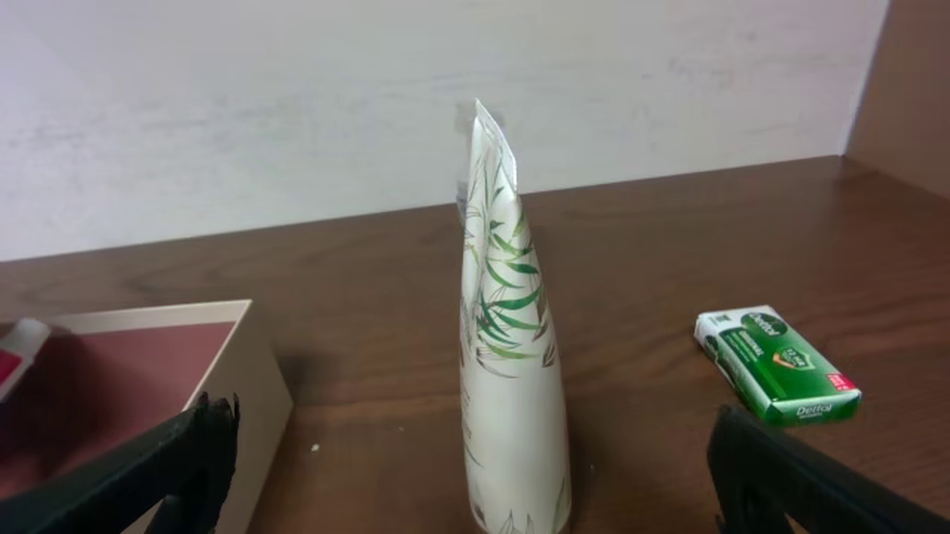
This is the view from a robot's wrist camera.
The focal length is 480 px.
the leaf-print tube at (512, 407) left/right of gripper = right
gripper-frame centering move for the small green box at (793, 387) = 18.4 cm to the right, then 10.7 cm down
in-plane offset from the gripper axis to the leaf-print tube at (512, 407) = 1.5 cm to the right, then 5.1 cm down
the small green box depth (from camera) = 27.4 cm
